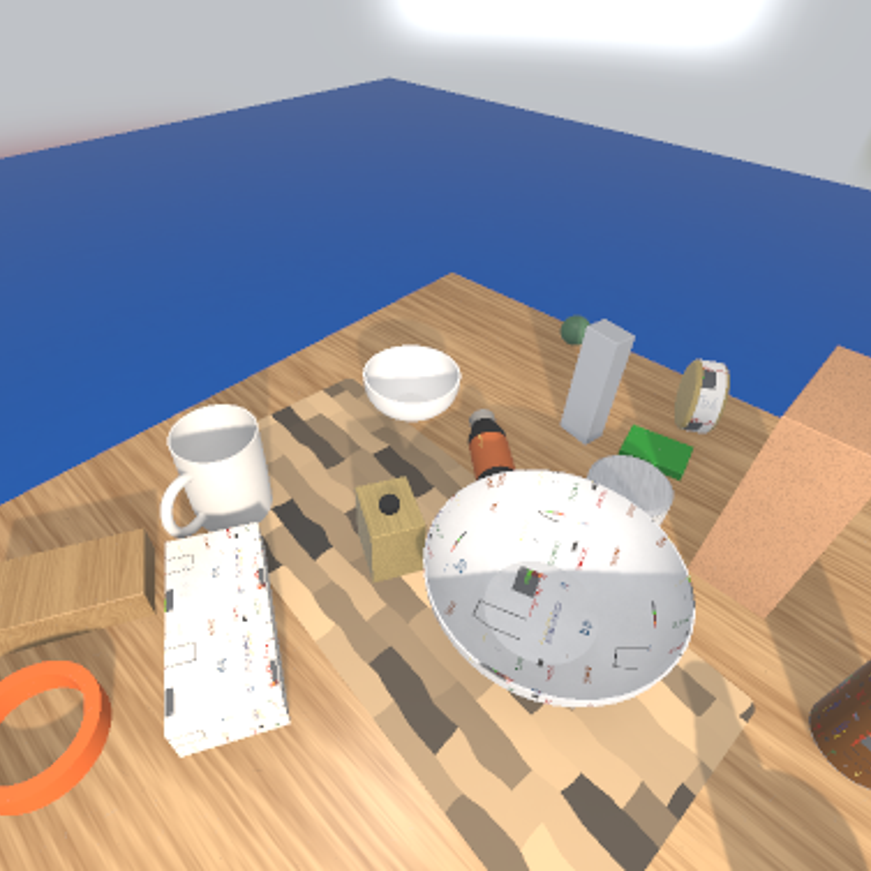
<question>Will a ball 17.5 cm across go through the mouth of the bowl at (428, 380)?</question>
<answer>no</answer>
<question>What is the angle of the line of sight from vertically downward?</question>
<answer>47°</answer>
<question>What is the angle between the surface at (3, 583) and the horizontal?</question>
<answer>0°</answer>
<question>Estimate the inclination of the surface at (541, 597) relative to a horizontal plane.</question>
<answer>0°</answer>
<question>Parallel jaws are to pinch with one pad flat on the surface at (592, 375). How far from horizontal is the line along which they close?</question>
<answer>1°</answer>
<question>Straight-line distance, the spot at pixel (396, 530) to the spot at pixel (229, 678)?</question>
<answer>17.0 cm</answer>
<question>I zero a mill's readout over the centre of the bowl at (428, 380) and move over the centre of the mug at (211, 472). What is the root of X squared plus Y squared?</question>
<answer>24.6 cm</answer>
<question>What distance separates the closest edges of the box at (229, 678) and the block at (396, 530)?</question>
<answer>9.2 cm</answer>
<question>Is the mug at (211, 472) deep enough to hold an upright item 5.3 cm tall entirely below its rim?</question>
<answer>yes</answer>
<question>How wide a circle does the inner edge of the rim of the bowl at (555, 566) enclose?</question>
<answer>21.1 cm</answer>
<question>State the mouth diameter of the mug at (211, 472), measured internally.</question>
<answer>7.8 cm</answer>
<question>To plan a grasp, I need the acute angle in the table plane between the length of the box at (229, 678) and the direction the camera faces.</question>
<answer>22°</answer>
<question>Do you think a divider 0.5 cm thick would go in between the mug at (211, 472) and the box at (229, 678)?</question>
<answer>yes</answer>
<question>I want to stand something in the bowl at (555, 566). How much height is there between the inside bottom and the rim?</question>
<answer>6.8 cm</answer>
